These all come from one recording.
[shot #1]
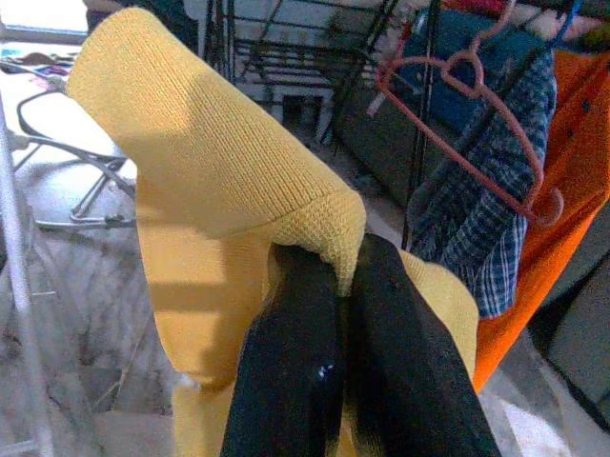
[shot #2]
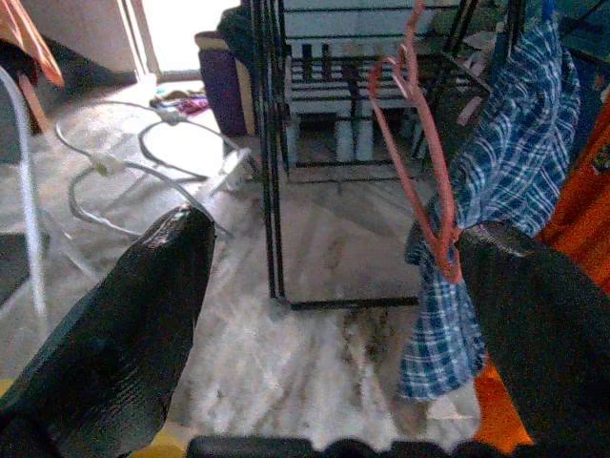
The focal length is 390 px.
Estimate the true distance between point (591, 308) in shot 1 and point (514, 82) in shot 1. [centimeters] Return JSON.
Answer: {"result_cm": 65.8}
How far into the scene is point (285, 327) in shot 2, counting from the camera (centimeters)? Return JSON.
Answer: {"result_cm": 95.5}
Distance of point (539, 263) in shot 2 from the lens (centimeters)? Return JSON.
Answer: {"result_cm": 7.3}
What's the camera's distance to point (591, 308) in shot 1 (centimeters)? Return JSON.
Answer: {"result_cm": 87.4}
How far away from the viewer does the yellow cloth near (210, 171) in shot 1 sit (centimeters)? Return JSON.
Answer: {"result_cm": 7.7}
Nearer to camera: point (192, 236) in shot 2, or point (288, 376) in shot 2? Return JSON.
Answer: {"result": "point (192, 236) in shot 2"}
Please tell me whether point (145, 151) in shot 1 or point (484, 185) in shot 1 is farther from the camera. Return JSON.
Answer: {"result": "point (484, 185) in shot 1"}
